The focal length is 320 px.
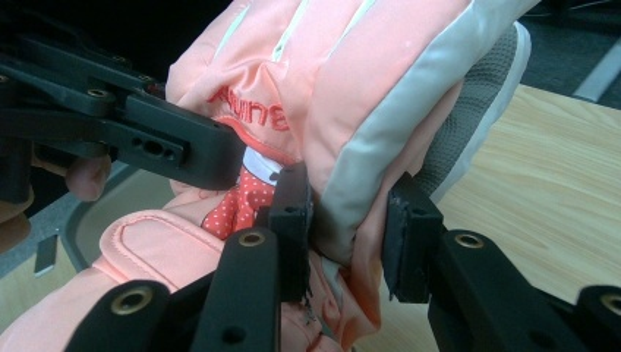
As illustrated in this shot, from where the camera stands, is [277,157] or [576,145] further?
[576,145]

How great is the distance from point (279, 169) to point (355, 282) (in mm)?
40

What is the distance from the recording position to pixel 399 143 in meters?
0.08

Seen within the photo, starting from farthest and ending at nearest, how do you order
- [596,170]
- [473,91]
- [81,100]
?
[596,170], [473,91], [81,100]

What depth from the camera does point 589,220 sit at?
0.26 m

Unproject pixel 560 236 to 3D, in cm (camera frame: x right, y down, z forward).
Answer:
(20.5, 5.0, 25.9)

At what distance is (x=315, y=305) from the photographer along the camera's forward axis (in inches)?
3.39

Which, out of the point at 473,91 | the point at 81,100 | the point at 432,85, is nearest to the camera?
the point at 432,85

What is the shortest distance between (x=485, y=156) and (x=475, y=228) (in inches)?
3.43

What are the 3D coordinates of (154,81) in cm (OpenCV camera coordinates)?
(-6.5, -4.0, 13.3)

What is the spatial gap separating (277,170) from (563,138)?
0.35 m

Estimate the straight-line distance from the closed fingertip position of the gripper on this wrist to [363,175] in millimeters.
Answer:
35

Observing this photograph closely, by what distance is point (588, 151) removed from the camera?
0.30 m

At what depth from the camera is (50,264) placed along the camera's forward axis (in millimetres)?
358

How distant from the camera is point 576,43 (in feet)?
4.21

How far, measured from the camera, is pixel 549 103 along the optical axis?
13.76 inches

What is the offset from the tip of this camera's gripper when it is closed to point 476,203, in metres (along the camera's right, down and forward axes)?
(0.146, 0.019, 0.182)

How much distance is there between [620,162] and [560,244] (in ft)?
0.36

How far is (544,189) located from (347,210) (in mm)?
288

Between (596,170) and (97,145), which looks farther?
(596,170)

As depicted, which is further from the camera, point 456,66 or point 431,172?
point 431,172

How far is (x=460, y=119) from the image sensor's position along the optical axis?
11.0 cm

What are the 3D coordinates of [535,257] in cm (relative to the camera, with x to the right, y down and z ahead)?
(18.1, 6.6, 25.4)

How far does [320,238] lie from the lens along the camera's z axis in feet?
0.30

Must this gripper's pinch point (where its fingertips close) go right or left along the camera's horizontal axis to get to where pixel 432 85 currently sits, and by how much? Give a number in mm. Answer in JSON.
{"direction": "right", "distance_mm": 18}

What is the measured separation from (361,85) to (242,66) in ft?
0.14

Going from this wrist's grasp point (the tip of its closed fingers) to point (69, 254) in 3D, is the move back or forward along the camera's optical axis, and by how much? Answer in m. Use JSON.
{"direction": "forward", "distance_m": 0.132}
